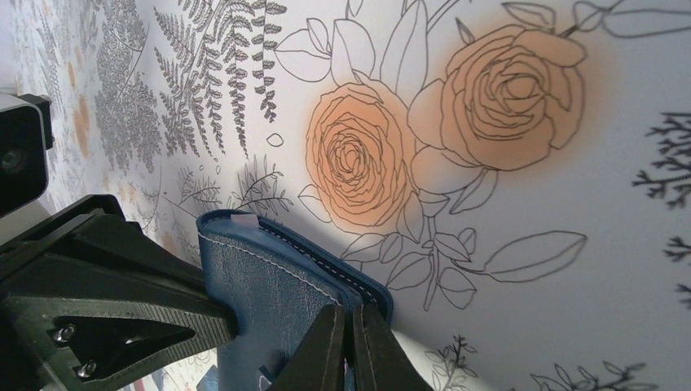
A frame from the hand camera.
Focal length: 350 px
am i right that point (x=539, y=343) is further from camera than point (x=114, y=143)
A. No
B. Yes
A
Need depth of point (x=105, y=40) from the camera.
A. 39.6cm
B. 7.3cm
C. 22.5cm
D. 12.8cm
C
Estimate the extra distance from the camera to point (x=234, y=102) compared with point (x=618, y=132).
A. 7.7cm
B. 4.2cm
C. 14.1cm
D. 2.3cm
A
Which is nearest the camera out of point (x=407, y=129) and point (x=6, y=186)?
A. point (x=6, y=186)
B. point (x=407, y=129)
B
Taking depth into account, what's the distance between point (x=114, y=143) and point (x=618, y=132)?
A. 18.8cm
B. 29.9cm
B
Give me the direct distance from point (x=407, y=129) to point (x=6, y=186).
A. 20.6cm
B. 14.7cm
B
